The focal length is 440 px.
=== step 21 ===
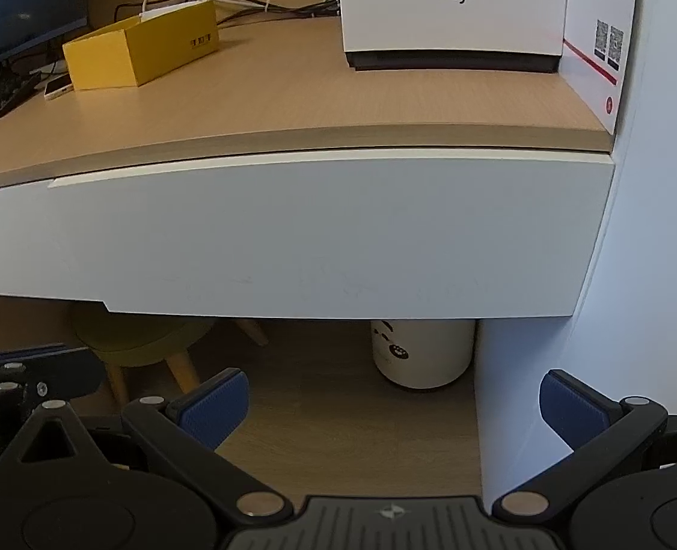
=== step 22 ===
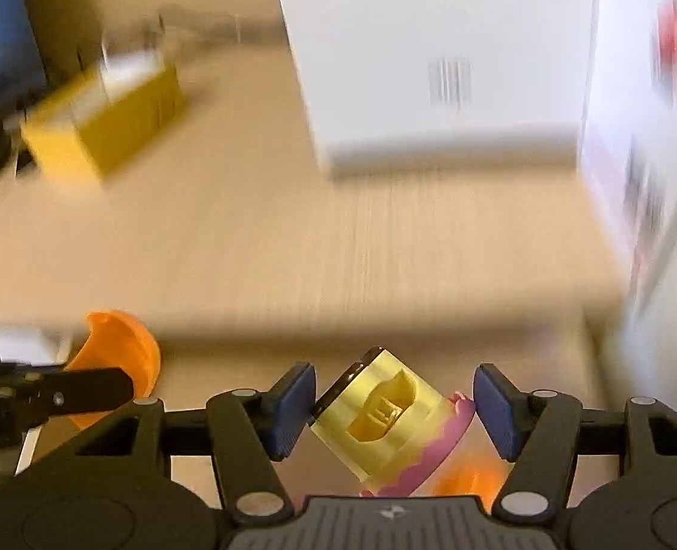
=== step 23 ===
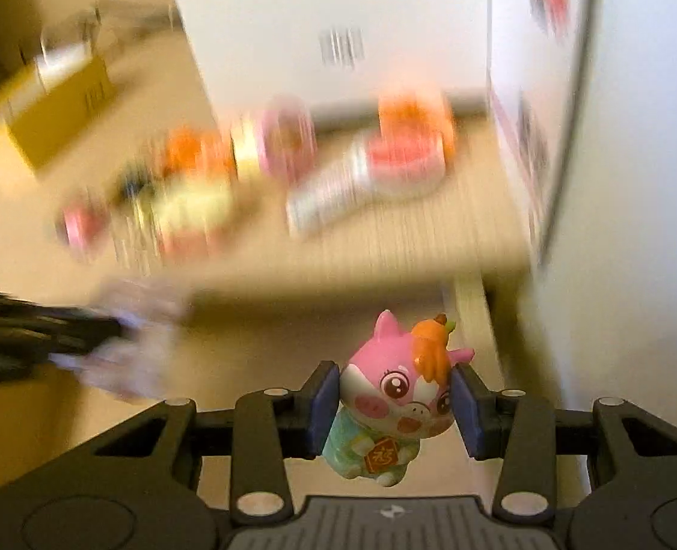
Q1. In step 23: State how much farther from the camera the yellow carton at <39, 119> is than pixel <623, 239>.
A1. 11 inches

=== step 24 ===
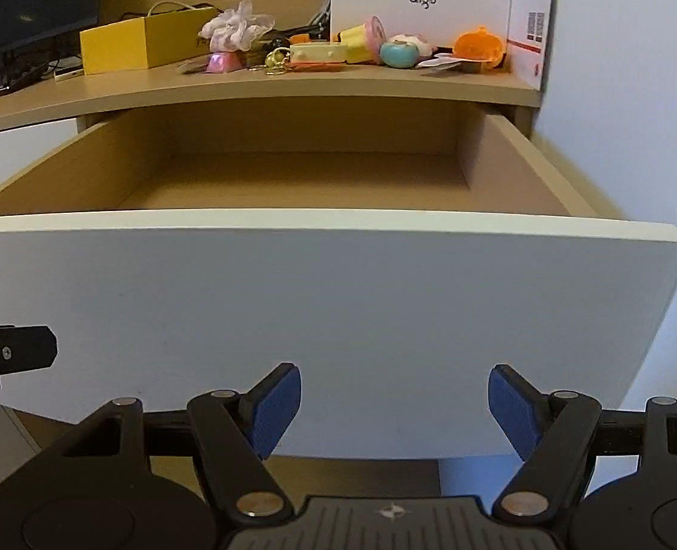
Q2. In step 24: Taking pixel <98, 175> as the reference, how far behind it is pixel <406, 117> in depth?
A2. 5 inches

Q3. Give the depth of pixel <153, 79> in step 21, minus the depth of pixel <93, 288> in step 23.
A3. 8 inches

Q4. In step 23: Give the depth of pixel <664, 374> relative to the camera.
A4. 4 inches

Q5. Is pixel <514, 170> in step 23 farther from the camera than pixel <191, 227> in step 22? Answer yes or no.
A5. no

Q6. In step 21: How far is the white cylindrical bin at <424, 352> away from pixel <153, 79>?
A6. 29 inches

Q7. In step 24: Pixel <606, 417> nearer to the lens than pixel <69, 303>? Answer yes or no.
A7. yes

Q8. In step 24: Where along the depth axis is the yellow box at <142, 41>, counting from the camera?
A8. 21 inches

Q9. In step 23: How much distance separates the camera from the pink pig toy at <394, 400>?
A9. 5 inches

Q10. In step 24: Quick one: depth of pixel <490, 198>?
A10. 15 inches

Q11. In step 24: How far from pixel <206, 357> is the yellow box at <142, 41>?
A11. 21 inches

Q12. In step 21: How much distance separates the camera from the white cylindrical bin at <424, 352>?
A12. 37 inches

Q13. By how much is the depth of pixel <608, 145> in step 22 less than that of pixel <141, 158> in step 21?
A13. 3 inches

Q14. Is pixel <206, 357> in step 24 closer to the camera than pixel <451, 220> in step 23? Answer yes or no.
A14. yes

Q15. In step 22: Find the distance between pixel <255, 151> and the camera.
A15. 17 inches

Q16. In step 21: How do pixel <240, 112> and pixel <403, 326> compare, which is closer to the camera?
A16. pixel <240, 112>

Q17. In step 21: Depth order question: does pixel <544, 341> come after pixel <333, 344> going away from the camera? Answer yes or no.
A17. no

